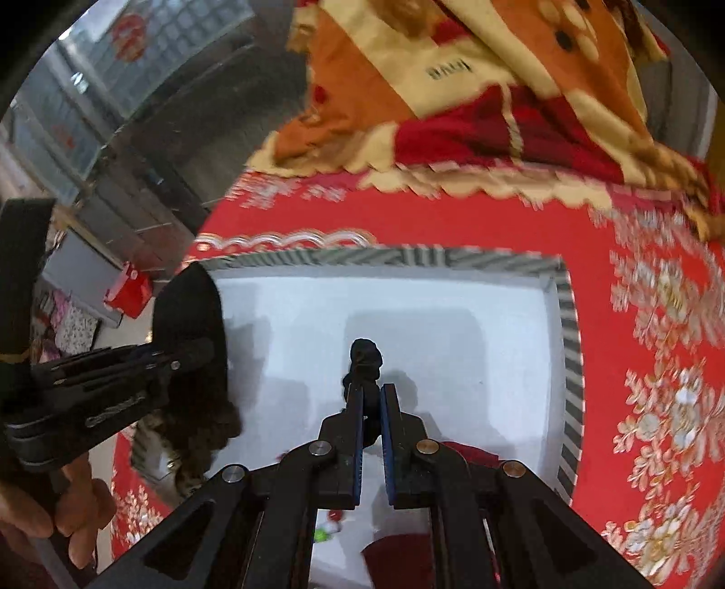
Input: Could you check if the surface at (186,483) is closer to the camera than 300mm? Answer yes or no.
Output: Yes
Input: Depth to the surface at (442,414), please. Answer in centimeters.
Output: I'd estimate 16cm.
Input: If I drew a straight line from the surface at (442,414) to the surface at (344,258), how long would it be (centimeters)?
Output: They're about 13cm apart.
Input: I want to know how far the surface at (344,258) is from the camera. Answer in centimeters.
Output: 20cm, roughly.
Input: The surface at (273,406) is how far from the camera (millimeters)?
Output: Roughly 196mm from the viewpoint.
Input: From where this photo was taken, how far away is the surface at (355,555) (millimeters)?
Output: The camera is 132mm from the surface at (355,555).
